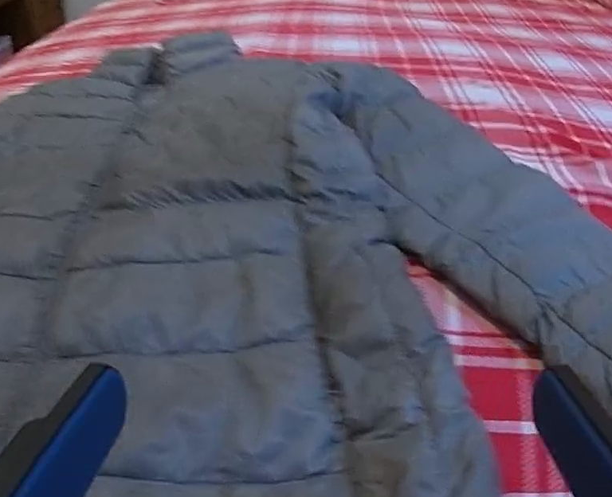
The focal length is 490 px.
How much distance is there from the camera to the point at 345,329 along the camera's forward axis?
0.783 ft

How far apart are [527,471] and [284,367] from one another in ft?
0.423

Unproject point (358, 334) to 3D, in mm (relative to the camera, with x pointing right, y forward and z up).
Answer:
(25, 235, -42)

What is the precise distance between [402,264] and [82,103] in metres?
0.415

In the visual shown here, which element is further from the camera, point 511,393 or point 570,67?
point 570,67

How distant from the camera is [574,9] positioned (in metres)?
0.904

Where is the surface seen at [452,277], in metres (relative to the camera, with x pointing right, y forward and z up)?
(0.089, 0.289, -0.018)

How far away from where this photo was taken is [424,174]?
0.362 m

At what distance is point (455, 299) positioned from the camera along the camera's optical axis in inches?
11.16

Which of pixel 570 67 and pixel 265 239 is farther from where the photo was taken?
pixel 570 67

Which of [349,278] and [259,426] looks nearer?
[259,426]

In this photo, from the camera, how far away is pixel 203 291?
10.65 inches

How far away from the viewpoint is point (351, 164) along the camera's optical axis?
34.9 centimetres

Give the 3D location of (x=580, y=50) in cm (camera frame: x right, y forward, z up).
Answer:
(44.9, 66.2, 32.2)

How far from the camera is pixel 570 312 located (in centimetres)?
24.5

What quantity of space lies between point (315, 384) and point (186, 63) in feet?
1.494

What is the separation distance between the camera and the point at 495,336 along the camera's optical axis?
0.260 metres

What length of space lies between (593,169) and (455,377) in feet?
0.936

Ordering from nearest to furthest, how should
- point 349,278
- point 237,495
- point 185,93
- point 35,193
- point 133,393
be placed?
point 237,495, point 133,393, point 349,278, point 35,193, point 185,93

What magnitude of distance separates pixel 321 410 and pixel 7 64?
0.910m

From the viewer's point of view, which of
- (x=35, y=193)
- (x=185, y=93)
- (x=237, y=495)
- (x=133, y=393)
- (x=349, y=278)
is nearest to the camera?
(x=237, y=495)

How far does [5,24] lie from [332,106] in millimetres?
2274

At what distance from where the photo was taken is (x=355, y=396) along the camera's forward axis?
0.215 m
